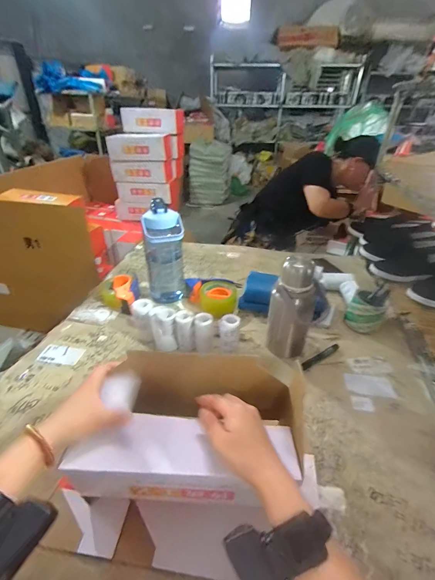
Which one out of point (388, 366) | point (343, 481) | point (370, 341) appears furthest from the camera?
point (370, 341)

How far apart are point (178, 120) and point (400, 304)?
1.423m

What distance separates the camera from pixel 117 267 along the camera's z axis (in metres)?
1.029

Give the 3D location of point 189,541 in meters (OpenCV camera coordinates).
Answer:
(-0.040, 0.353, 0.391)

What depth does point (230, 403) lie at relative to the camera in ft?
1.153

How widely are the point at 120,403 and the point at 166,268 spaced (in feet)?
1.480

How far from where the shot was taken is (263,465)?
0.978ft

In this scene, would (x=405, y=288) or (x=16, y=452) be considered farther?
(x=405, y=288)

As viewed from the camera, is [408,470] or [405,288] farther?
[405,288]

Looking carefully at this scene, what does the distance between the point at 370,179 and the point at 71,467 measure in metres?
1.513

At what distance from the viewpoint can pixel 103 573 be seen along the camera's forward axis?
386mm

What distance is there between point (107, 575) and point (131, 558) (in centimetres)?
3.7

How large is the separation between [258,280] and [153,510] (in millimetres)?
576

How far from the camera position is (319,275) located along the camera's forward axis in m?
0.945

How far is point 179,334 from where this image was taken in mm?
665

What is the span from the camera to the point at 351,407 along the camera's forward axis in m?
0.577

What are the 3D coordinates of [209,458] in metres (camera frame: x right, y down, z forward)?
(-0.009, 0.208, 0.342)

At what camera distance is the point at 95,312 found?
2.696 feet

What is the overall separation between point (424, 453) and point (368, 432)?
0.309 ft

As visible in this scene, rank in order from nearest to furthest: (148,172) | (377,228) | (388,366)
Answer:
(388,366) < (377,228) < (148,172)

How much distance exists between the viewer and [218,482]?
1.112ft

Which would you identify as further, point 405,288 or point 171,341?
point 405,288

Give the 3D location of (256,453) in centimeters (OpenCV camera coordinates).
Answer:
(4.3, 17.9, 30.4)
